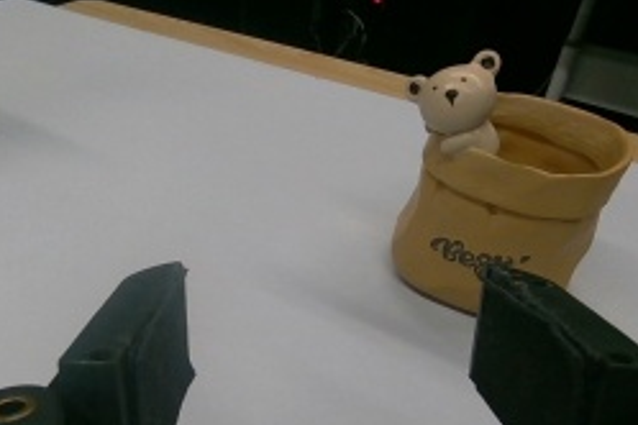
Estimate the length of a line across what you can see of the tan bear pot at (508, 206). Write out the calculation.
Physical size ≈ 10.0 cm
Edges: (430, 299), (531, 97)
Apparent size = √((531 - 430)² + (299 - 97)²) = 226 px
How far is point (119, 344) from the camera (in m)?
0.073
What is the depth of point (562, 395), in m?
0.077
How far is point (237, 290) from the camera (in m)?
0.264
